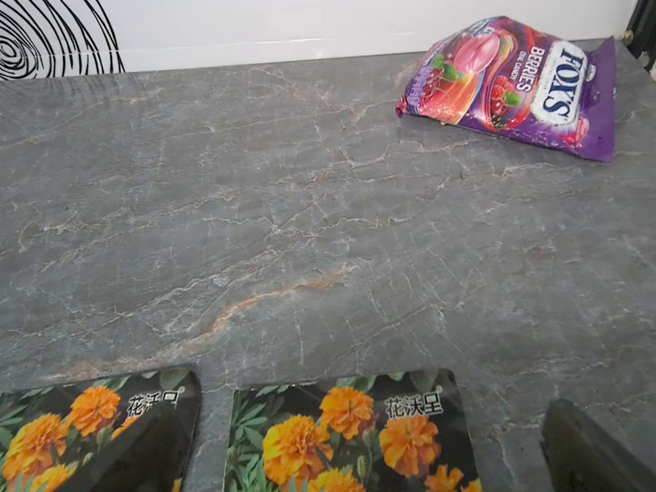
Prompt: Do you need to move left to be aligned with the purple candy bag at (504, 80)? (Y/N)
Response: N

Prompt: Robot, how far up or down in your own frame do you need to shift to line up with the purple candy bag? Use cm. Say it as you would aloud.
Response: three centimetres up

Prompt: Tell me whether the jaws would still fall short of the purple candy bag once pushed 50 centimetres along their axis. (Y/N)
Response: N

